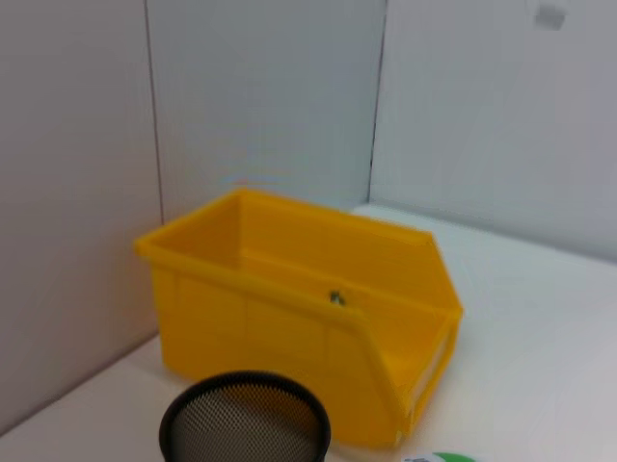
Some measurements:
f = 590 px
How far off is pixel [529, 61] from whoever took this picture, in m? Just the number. 0.688
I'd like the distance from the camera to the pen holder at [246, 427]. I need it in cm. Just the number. 32.5
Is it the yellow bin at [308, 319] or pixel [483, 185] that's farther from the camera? pixel [483, 185]
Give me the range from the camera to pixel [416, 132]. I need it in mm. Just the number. 791
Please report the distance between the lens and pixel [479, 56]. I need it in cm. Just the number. 71.4
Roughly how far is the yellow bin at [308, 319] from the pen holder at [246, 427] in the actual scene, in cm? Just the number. 8.0
